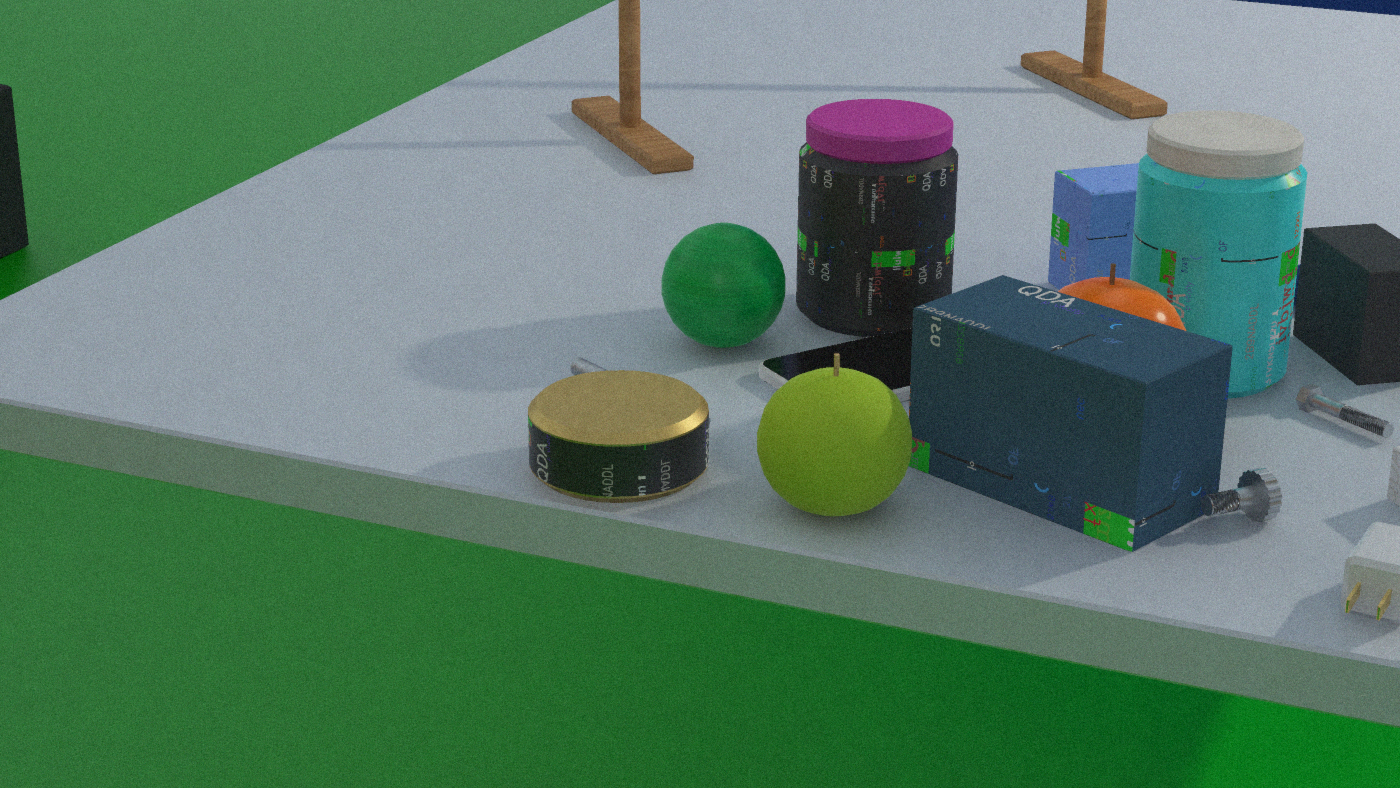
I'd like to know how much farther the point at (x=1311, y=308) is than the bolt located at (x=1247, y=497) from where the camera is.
0.20 m
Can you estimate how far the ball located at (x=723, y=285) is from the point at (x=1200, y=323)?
0.24 m
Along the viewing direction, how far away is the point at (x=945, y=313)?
1.08 m
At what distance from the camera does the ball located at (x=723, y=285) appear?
1.22 m
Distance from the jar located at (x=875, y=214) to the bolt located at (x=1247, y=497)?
0.28 m
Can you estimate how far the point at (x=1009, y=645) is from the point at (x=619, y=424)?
0.21 m
